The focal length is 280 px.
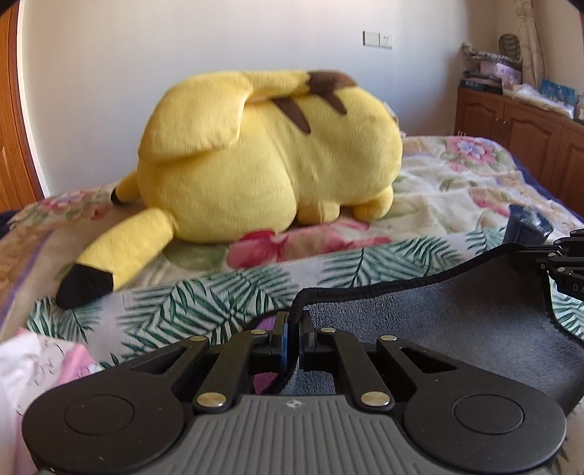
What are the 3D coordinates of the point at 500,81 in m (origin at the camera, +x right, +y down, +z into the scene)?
(1.115, -0.873, 0.998)

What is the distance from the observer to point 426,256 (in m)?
0.286

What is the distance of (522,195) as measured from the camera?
0.481 m

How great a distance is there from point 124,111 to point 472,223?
1428mm

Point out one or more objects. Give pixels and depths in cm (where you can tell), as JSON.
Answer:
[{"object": "floral bedspread", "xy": [441, 181], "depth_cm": 52.2}, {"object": "towel", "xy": [441, 323], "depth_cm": 19.5}, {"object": "big yellow plush toy", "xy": [263, 152], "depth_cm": 32.4}, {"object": "pink tissue pack", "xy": [39, 364]}]

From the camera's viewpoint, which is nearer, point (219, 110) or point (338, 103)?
point (219, 110)

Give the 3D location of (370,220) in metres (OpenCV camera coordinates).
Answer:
(0.118, -0.026, 0.406)

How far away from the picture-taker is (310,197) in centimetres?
36.3

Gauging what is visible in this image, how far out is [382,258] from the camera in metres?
0.285

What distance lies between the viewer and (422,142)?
2.217 ft

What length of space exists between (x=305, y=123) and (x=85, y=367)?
13.72 inches

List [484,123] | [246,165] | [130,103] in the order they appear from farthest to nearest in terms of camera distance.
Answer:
[484,123] > [130,103] > [246,165]

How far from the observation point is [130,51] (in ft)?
2.998

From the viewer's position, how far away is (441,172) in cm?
55.9

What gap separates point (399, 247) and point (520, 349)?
7.00 inches

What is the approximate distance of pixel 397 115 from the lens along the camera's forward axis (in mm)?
1364

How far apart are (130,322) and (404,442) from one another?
24.5 cm

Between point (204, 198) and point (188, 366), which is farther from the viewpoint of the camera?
point (204, 198)
